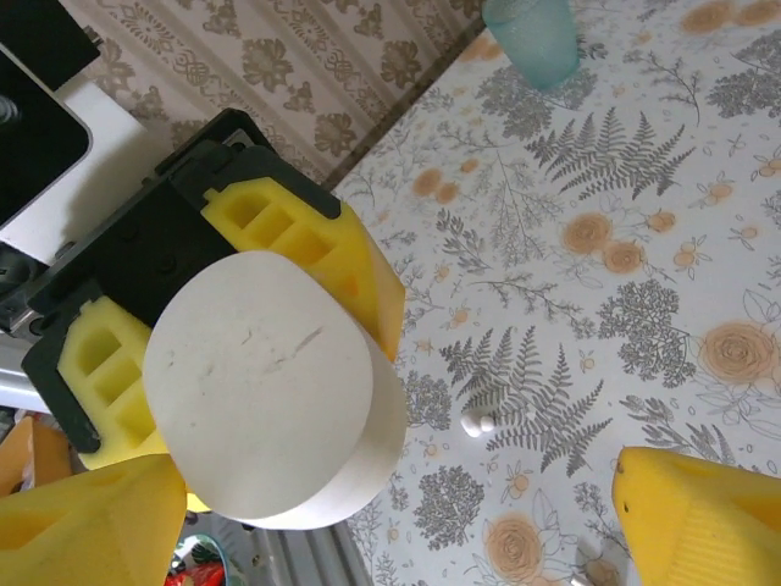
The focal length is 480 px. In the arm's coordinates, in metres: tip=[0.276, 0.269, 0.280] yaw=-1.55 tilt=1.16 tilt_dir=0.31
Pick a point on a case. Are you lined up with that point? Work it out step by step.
Case: at (262, 391)
Spot straight below the gripper: (400, 474)
Error right in the image ≈ -0.013 m
Error up in the image ≈ 0.011 m
Image right, in the arm's axes = (cos(yaw), sin(yaw)) = (cos(-1.55), sin(-1.55)) = (0.021, -1.000)
Image up, in the arm's axes = (-sin(yaw), cos(yaw)) = (1.000, 0.021)
Move = error right × image right + error up × image up = -0.013 × (0.021, -1.000) + 0.011 × (1.000, 0.021) = (0.011, 0.013) m
New position = tip + move = (0.276, 0.269) + (0.011, 0.013) = (0.287, 0.282) m
Length of the move = √(0.011² + 0.013²) = 0.017 m
Lined up (within 0.02 m)? 0.017 < 0.02, so yes
